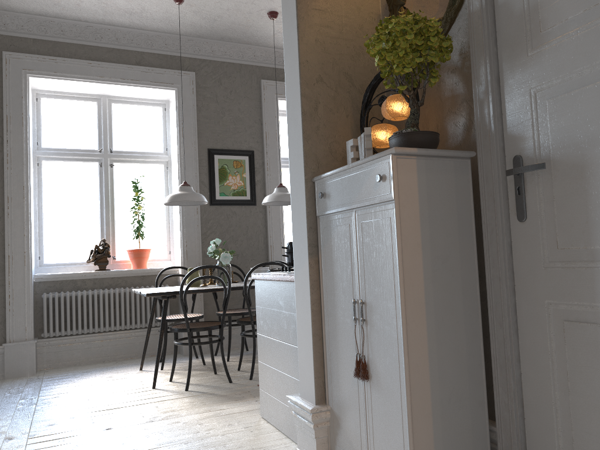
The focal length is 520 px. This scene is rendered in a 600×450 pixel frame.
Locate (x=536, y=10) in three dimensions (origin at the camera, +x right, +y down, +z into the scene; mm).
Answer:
(705, -705, 1709)

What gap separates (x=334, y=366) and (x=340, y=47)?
57.7 inches

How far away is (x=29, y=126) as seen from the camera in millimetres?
4854

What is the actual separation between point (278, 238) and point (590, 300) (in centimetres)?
448

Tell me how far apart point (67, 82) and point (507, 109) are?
4.64 metres

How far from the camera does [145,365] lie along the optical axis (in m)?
4.88

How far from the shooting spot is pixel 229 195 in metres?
5.64

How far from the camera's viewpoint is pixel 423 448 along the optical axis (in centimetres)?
172

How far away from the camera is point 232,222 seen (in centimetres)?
564

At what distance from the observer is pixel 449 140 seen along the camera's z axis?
84.1 inches

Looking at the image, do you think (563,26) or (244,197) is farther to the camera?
(244,197)

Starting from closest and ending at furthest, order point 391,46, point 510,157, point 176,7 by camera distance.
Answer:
point 510,157 → point 391,46 → point 176,7

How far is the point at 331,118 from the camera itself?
7.90 ft

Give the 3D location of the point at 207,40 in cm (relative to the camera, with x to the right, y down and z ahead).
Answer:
(-122, -196, 552)

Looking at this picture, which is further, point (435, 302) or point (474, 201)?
point (474, 201)

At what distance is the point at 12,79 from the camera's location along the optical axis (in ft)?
15.8

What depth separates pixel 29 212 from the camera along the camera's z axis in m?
4.78

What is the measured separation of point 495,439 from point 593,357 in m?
0.54

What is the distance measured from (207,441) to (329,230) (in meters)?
1.37

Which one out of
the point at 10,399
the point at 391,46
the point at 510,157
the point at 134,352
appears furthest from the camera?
the point at 134,352

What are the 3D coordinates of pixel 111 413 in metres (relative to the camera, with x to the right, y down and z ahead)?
(-1.35, 1.21, 3.33)

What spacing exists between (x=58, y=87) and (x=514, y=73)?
484 cm

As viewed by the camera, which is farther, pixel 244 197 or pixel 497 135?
pixel 244 197
